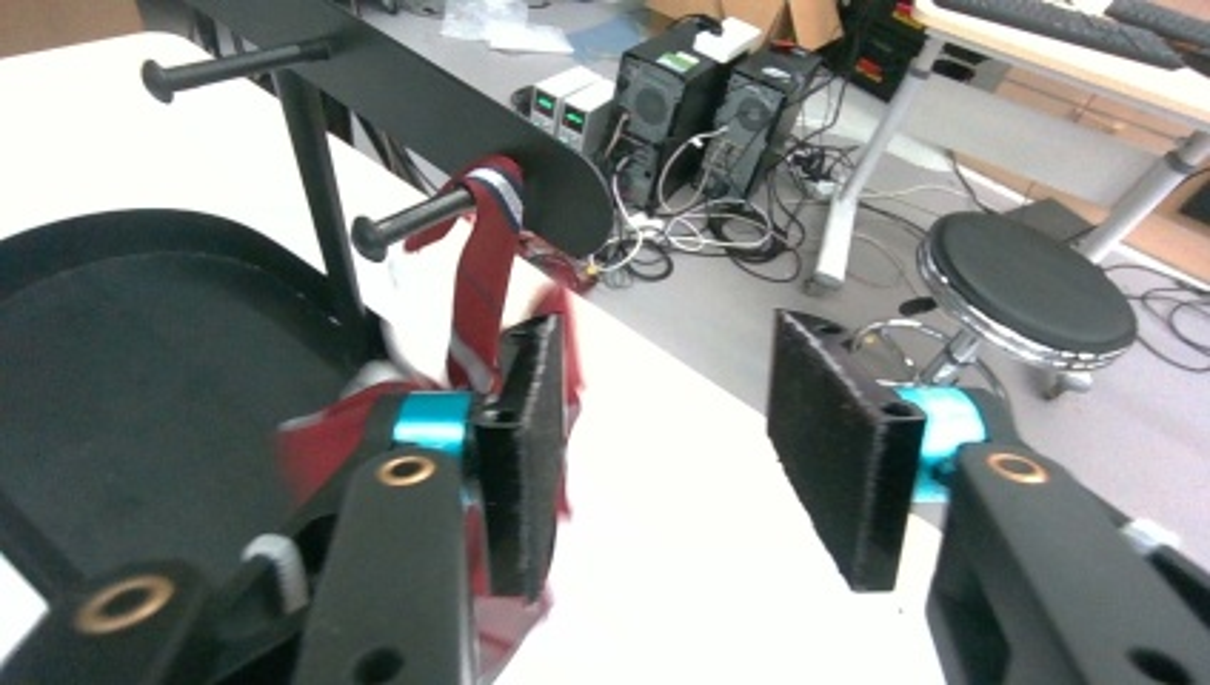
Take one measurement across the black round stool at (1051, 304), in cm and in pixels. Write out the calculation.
True size ≈ 29.9 cm
Endpoints: (931, 296), (1130, 310)
Size in the image = √((1130 − 931)² + (310 − 296)²) = 199 px
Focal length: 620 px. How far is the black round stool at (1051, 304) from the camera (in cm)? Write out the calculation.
Depth = focal length × true size ÷ size in the image = 620 × 29.9 ÷ 199 = 93.2 cm
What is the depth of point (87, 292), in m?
0.306
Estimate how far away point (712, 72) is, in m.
1.427
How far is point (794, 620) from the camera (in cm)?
26.7
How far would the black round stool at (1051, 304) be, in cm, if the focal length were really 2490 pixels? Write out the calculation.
Depth = focal length × true size ÷ size in the image = 2490 × 29.9 ÷ 199 = 374.1 cm
